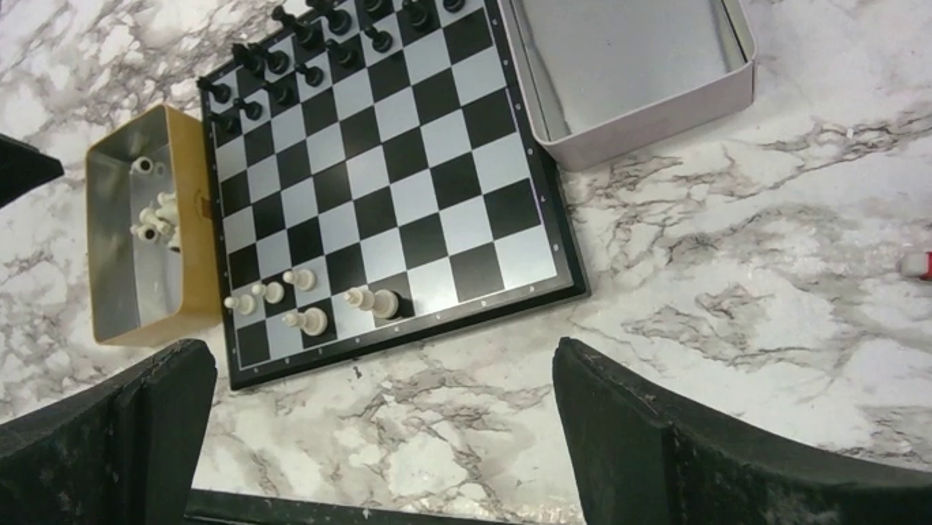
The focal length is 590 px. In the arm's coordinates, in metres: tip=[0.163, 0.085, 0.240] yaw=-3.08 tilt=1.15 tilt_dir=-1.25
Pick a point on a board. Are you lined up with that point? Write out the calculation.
Board: at (383, 184)
Spot straight below the gripper: (591, 380)
Gap right in the image ≈ -0.128 m
Gap up in the image ≈ 0.138 m
Image right, in the arm's axes = (cos(yaw), sin(yaw)) = (cos(-3.08), sin(-3.08)) = (-0.998, -0.062)
Image up, in the arm's axes = (-sin(yaw), cos(yaw)) = (0.062, -0.998)
Move = gap right * image right + gap up * image up = -0.128 * (-0.998, -0.062) + 0.138 * (0.062, -0.998) = (0.136, -0.130) m
New position = tip + move = (0.163, 0.085) + (0.136, -0.130) = (0.299, -0.045) m
Length of the move = sqrt(0.136^2 + (-0.130)^2) = 0.188 m
Lined up (within 0.02 m)? 0.188 >= 0.02, so no
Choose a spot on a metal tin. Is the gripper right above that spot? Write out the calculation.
Metal tin: at (632, 45)
Spot straight below the gripper: (591, 380)
Gap right in the image ≈ 0.041 m
Gap up in the image ≈ 0.198 m
Image right, in the arm's axes = (cos(yaw), sin(yaw)) = (cos(-3.08), sin(-3.08)) = (-0.998, -0.062)
Image up, in the arm's axes = (-sin(yaw), cos(yaw)) = (0.062, -0.998)
Move = gap right * image right + gap up * image up = 0.041 * (-0.998, -0.062) + 0.198 * (0.062, -0.998) = (-0.029, -0.200) m
New position = tip + move = (0.163, 0.085) + (-0.029, -0.200) = (0.134, -0.115) m
Length of the move = sqrt((-0.029)^2 + (-0.200)^2) = 0.202 m
Lined up (within 0.02 m)? 0.202 >= 0.02, so no
